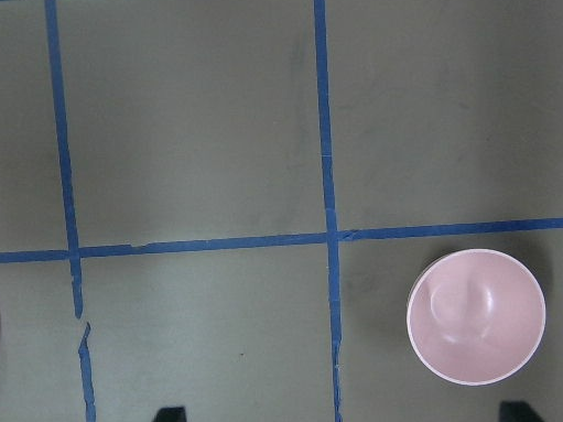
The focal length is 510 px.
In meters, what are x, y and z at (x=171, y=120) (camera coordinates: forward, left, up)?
(0.474, 0.100, 0.082)

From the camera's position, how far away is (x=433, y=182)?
472 millimetres

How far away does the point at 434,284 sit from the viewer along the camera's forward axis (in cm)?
47.5

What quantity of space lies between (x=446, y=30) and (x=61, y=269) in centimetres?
41.7

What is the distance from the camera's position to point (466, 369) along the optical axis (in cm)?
44.9

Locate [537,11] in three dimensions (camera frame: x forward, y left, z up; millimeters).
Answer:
(458, -230, 179)

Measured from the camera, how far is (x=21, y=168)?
1.579ft

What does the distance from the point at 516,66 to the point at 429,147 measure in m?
0.11

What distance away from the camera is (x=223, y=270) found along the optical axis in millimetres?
482

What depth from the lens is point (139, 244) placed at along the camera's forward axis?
0.48 m

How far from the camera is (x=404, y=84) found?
46.6cm

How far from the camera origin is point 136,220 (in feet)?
1.58

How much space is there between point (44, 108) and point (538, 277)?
48.5cm

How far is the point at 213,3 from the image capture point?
466 millimetres

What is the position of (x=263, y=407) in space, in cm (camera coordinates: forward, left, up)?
(49.0, 1.7, -19.0)

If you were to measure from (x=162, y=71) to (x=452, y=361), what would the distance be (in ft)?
1.22

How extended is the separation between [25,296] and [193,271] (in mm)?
160

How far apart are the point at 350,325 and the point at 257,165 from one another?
175 millimetres
